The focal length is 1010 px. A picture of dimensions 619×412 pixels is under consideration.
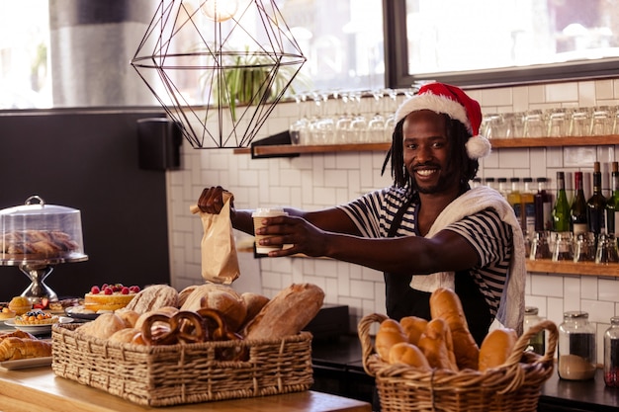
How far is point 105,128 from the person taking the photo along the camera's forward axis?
619 centimetres

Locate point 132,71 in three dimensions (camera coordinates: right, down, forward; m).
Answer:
(-1.13, -0.86, 6.46)

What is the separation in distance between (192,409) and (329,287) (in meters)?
3.25

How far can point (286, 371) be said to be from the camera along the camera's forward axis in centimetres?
252

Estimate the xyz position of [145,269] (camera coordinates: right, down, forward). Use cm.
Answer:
(-103, 40, 640)

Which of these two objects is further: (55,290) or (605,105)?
(55,290)

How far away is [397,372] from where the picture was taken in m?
2.05

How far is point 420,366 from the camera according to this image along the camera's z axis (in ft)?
6.75

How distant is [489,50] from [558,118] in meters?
0.94

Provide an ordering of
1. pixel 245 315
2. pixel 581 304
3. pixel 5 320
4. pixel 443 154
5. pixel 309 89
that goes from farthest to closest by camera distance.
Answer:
pixel 309 89, pixel 581 304, pixel 5 320, pixel 443 154, pixel 245 315

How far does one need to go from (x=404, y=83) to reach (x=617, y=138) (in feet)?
5.32

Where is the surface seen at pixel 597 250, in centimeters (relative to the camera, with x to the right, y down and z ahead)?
(120, 19, 422)

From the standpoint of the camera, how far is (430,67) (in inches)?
211

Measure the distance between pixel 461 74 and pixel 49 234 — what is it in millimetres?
2199

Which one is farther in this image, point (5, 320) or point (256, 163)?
point (256, 163)

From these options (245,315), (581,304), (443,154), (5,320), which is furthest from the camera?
(581,304)

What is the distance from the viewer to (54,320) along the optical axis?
3.65 metres

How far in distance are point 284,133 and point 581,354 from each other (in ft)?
6.67

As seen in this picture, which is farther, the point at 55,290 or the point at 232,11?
the point at 55,290

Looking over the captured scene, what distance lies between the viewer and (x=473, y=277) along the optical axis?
10.0ft

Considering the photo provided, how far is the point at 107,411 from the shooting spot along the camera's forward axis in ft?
7.97

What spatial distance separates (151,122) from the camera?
6.22 metres

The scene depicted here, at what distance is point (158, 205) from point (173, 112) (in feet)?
1.97
